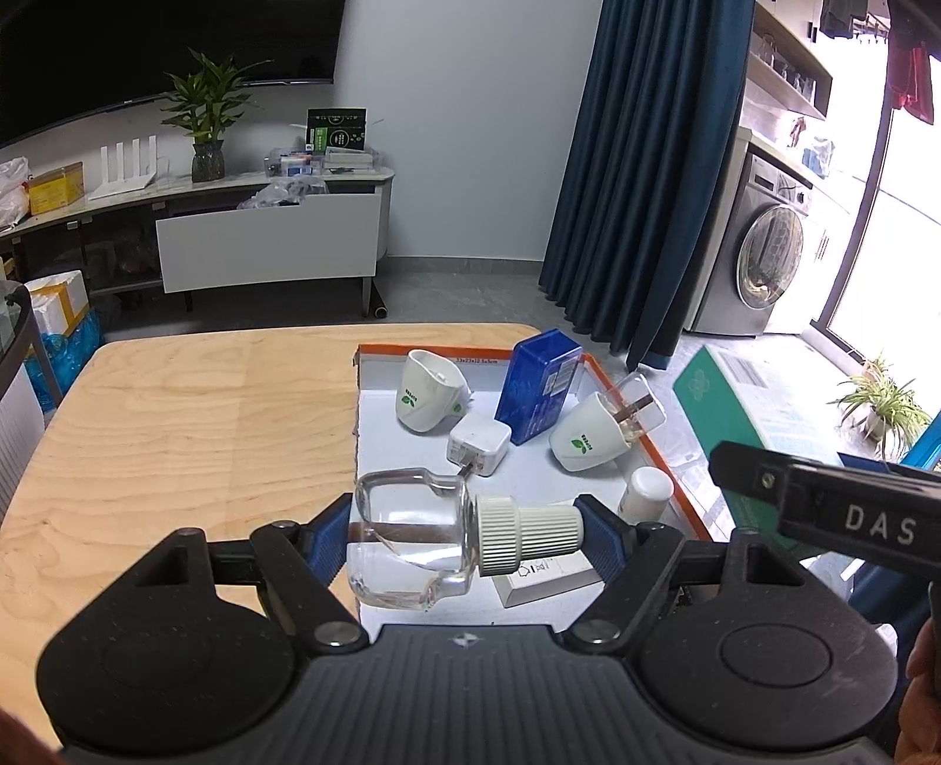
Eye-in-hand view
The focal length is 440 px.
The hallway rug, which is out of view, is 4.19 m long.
Input: I'm trying to figure out if the blue box near (537,385) or the TV cabinet near (264,234) is closer to the camera. Which?
Output: the blue box
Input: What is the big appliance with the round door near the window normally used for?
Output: Washing clothes
Input: Depth to the white ribbed cap near (500,535), please.
Output: 12.7 cm
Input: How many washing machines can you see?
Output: There is one washing machine.
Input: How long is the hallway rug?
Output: The hallway rug is 4.19 m long.
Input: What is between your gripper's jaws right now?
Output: I'm holding a small clear bottle with a ribbed white cap.
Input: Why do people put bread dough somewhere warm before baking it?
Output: Warmth helps the yeast work so that the dough rises.
